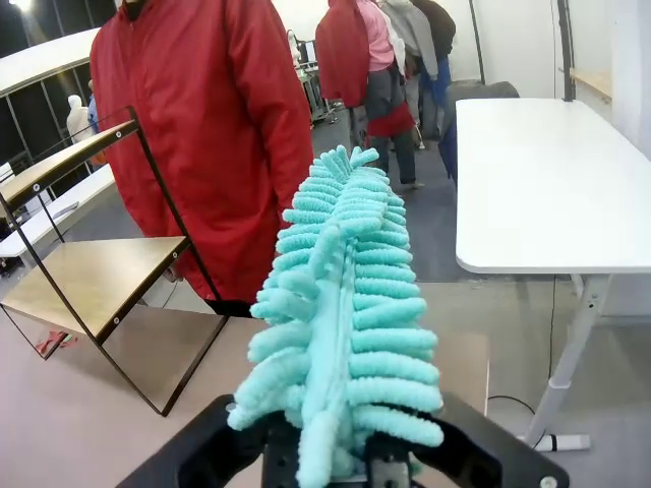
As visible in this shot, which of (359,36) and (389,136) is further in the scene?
(389,136)

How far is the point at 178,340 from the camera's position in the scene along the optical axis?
56.7 centimetres

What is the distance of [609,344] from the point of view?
112.4cm

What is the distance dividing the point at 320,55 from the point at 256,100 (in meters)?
1.797

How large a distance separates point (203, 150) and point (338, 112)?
16.261ft

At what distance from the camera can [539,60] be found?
2.791 metres

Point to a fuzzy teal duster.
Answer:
(341, 325)

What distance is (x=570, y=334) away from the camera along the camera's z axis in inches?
26.48

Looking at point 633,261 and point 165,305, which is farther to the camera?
point 165,305

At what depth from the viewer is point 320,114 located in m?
5.175

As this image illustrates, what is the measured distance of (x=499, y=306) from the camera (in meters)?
1.504

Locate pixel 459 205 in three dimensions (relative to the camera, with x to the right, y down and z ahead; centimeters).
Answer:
(27.1, -9.6, 70.6)

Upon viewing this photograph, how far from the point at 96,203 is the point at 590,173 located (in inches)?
82.40

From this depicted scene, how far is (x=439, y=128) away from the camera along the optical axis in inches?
131.45

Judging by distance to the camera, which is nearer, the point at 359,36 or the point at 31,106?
the point at 359,36

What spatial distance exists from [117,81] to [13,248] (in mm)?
1413

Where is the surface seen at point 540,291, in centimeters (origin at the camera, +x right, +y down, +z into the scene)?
(100.5, 17.8, 150.4)

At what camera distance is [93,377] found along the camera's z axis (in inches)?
20.69
